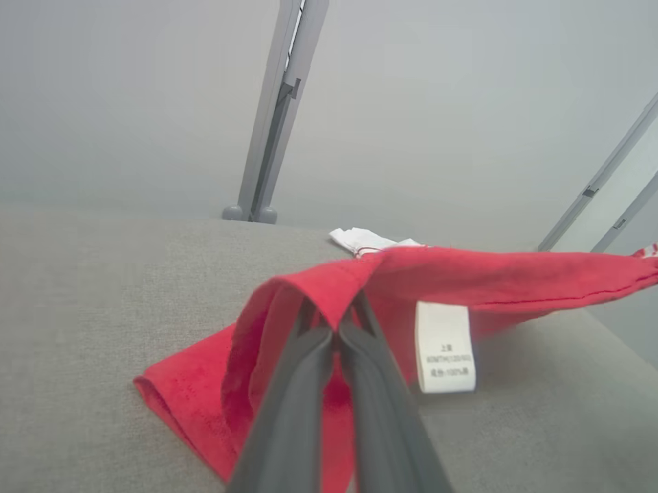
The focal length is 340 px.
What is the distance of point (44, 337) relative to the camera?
0.656ft

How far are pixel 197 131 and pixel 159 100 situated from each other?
71mm

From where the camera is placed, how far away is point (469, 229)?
0.953 meters

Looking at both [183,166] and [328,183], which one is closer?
[183,166]

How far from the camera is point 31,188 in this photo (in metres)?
0.528

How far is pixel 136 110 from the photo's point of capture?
1.680ft

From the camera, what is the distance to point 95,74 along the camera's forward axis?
0.467 m

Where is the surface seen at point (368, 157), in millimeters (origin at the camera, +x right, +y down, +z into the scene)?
(83, -187, 711)

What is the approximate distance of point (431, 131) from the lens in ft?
2.351

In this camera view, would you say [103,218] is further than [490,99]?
No

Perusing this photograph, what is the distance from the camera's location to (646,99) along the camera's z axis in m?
0.849

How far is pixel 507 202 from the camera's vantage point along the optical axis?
930 mm

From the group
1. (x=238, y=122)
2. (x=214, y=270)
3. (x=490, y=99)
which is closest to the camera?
(x=214, y=270)

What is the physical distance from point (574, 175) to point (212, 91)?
993 millimetres

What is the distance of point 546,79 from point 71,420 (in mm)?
949

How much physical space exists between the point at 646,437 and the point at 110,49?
78.2cm

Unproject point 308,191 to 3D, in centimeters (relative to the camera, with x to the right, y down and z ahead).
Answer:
(-4.3, -11.6, 71.9)

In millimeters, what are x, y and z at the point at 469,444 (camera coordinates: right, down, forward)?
(99, 140, 236)

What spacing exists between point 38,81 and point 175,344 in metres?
0.470

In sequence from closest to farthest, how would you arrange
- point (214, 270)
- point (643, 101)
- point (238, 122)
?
point (214, 270), point (238, 122), point (643, 101)

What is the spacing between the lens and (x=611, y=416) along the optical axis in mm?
319

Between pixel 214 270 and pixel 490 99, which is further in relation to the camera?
pixel 490 99

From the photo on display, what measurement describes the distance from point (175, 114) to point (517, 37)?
0.661 metres
